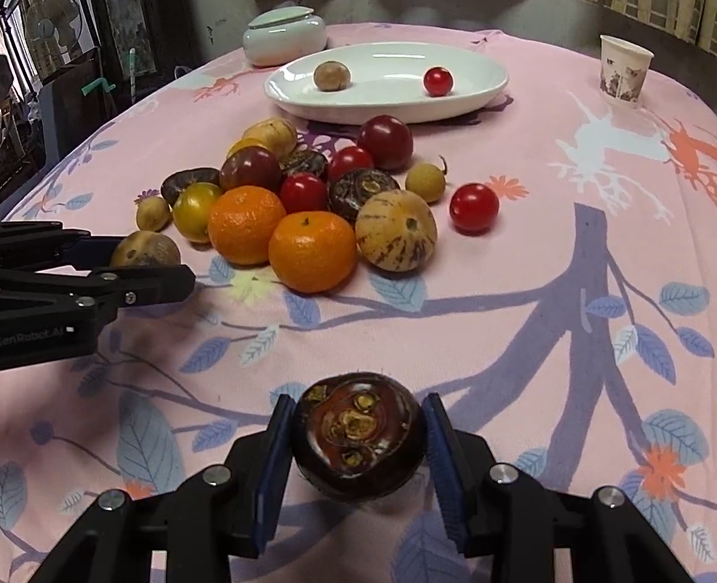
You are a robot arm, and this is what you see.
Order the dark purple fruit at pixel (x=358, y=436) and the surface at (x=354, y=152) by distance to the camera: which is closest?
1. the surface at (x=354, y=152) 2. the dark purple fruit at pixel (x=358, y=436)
2

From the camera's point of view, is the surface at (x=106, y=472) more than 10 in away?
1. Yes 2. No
2

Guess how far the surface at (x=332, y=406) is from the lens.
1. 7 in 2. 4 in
2

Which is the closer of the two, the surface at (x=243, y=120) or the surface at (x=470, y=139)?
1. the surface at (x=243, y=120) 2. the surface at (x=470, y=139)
2

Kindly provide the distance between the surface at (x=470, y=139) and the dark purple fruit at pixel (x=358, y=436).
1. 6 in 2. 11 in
2

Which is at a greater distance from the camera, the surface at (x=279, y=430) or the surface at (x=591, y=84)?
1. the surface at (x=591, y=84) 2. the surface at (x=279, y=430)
1

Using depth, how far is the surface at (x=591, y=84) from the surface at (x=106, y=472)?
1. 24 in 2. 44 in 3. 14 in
1

